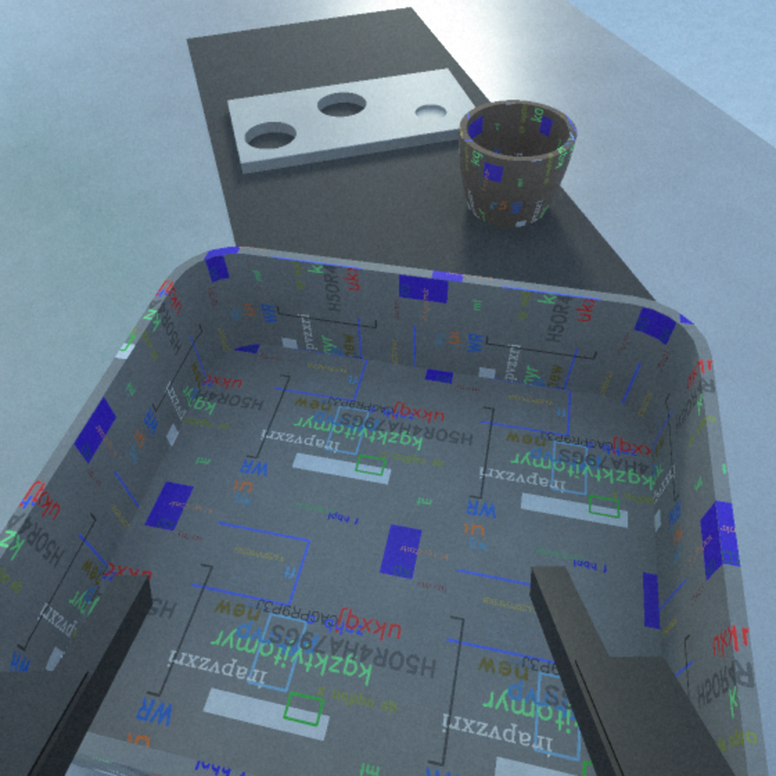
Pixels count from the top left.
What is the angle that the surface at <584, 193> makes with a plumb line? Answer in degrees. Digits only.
90

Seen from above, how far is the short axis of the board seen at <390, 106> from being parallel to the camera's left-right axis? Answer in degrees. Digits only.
77

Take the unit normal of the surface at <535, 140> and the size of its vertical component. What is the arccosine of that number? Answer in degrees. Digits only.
82

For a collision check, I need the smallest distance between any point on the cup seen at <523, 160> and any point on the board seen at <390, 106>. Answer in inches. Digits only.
2.4

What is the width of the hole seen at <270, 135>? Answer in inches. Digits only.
1.7

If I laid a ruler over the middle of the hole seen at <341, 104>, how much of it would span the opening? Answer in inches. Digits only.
1.7

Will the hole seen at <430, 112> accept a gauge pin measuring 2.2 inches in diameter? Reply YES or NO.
NO.

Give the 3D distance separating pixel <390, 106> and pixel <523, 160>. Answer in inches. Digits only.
7.5

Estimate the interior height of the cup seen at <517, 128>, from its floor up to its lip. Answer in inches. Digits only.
1.9

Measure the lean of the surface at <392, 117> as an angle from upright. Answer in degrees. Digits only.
90

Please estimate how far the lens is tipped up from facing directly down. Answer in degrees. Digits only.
39

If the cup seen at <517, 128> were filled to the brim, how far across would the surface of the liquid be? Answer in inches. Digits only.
2.7

